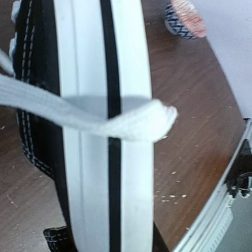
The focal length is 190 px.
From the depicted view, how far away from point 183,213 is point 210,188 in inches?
4.13

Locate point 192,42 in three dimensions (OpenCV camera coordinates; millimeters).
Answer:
(174, -217, 455)

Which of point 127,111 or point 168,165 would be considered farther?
point 168,165

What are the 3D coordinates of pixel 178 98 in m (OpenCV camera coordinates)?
(0.102, -0.054, 0.369)

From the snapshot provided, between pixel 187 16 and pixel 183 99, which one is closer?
pixel 183 99

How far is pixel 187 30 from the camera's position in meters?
0.356

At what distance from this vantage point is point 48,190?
207 millimetres

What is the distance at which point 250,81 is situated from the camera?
53.5 centimetres

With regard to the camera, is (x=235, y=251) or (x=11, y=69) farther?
(x=235, y=251)

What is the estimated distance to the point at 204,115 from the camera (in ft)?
1.367

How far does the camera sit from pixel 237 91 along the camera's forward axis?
58.6cm

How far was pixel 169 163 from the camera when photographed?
0.325 m

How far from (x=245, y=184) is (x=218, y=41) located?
1.474 ft

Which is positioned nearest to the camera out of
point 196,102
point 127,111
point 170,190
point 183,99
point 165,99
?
point 127,111

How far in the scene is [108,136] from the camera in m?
0.044

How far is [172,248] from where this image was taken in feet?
0.978

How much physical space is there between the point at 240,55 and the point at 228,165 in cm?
34.7

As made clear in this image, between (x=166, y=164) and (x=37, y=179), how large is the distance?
8.23 inches

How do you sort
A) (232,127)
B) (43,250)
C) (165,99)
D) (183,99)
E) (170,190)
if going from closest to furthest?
(43,250) → (170,190) → (165,99) → (183,99) → (232,127)

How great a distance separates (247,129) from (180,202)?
41.0 centimetres

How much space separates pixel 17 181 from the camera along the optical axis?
0.617 feet

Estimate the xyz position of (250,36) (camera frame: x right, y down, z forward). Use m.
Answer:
(0.383, -0.272, 0.465)

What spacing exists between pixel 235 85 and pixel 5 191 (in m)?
0.677
